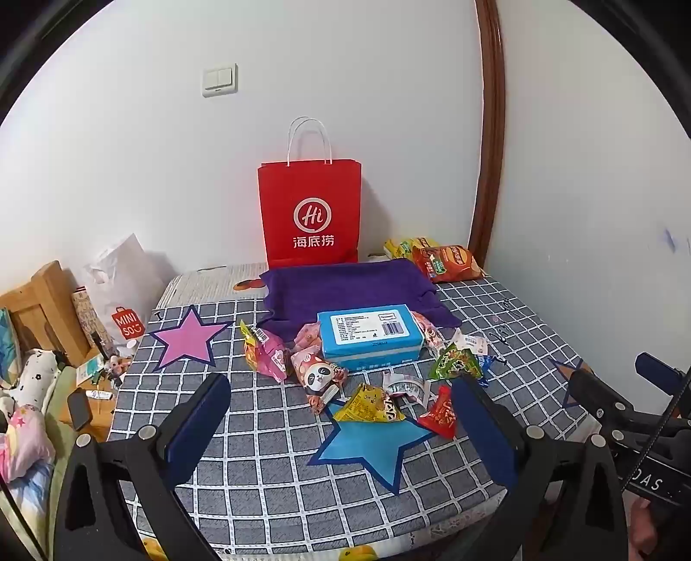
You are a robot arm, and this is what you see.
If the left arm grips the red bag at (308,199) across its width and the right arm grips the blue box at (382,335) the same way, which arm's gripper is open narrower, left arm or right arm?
right arm
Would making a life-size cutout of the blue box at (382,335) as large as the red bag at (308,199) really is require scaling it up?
yes
